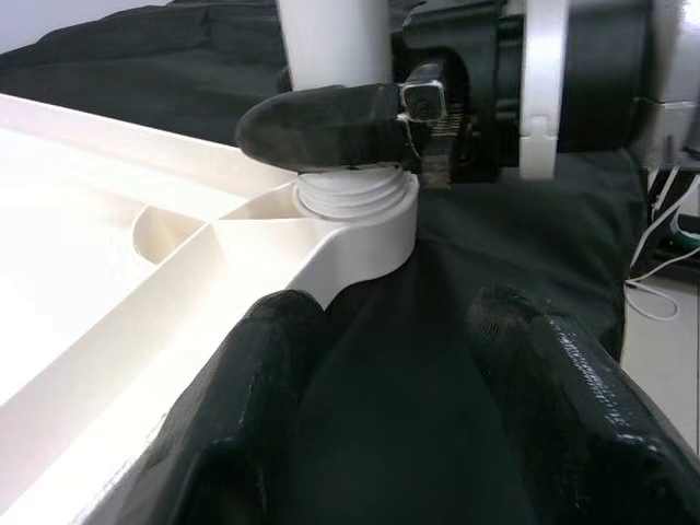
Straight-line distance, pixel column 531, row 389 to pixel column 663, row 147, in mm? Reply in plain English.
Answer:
About 96 millimeters.
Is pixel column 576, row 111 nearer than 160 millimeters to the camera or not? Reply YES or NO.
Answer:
YES
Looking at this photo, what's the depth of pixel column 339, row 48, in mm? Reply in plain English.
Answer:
Its depth is about 143 millimeters.
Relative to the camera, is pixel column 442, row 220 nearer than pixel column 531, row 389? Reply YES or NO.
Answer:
NO
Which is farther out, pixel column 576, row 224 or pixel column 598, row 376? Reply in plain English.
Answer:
Pixel column 576, row 224, I'd say.
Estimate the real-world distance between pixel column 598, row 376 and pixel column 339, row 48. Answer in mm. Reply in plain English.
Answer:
It comes to 123 millimeters.
